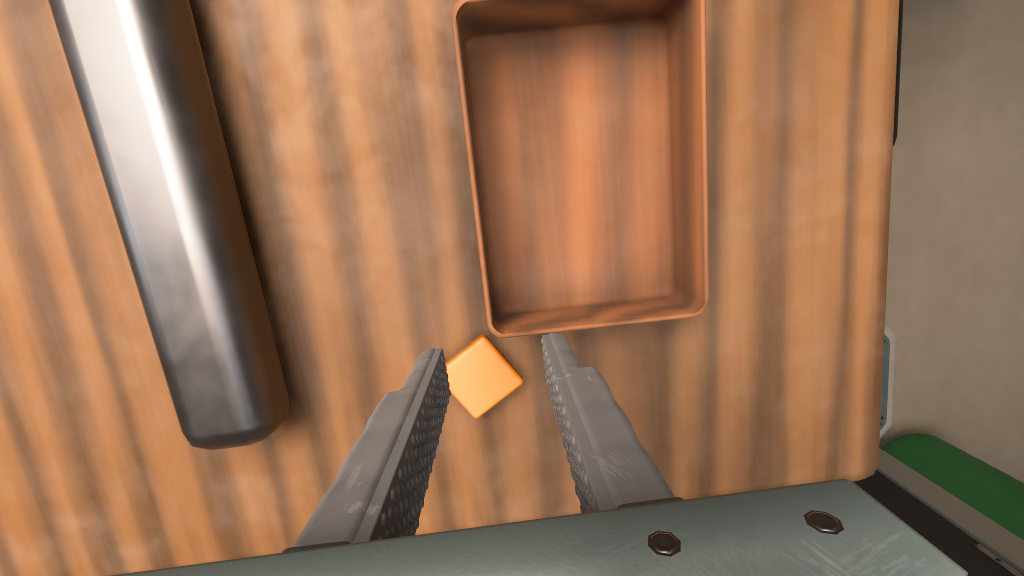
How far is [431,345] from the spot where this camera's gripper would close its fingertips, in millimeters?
107

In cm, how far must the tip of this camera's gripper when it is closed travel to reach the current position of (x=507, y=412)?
12.0

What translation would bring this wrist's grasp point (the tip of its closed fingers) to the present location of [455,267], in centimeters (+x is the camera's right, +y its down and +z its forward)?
(-3.1, -5.1, 8.5)

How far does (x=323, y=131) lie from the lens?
271mm

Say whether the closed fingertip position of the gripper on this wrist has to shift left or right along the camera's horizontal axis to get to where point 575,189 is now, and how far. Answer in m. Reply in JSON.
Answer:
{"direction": "right", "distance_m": 0.049}

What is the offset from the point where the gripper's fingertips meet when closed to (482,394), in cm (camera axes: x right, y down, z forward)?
(-1.3, 3.8, 9.3)

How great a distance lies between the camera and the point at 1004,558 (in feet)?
1.934

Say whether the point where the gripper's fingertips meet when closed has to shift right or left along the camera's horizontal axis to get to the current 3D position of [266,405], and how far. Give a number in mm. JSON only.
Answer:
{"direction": "left", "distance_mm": 146}

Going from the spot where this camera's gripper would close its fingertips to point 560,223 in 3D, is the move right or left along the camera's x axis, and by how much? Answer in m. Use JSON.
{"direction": "right", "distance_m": 0.040}

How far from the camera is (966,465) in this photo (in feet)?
3.640

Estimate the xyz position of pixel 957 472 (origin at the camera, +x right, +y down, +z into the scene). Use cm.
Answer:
(114.5, 47.4, 109.8)

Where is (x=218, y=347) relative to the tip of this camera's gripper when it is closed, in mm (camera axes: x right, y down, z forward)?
(-164, -2, 46)

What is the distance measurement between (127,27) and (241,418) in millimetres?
218

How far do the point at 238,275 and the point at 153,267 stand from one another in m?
0.041

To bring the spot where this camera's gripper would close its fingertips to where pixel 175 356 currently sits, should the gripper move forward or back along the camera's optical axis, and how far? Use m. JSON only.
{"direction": "forward", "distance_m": 0.045}

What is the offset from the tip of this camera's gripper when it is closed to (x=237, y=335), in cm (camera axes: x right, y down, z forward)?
(-15.6, -0.8, 5.0)

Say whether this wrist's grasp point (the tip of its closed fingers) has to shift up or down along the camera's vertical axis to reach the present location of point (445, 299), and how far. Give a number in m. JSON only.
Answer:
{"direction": "up", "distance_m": 0.029}

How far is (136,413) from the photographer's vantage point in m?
0.304

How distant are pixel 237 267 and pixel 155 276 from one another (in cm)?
4.0

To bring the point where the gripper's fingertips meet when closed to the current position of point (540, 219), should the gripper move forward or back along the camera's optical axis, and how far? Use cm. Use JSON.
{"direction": "forward", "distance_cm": 7.8}
